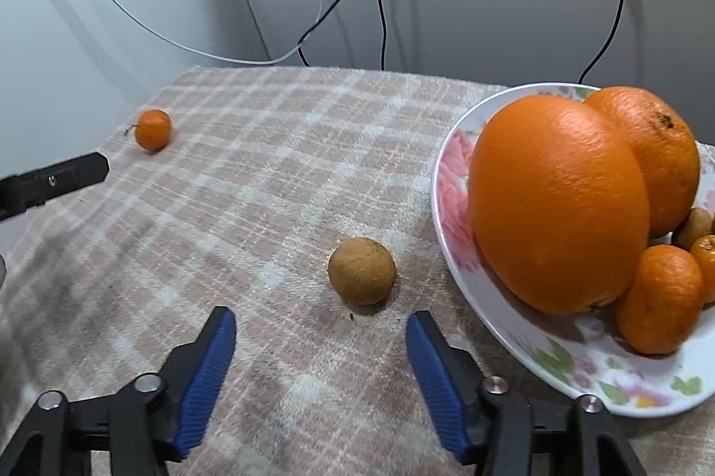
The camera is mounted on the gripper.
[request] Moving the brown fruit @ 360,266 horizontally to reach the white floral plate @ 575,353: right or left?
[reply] Right.
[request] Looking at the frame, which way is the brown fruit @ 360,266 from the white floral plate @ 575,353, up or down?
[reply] Up.
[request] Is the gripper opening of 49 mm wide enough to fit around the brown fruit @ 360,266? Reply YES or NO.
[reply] YES.
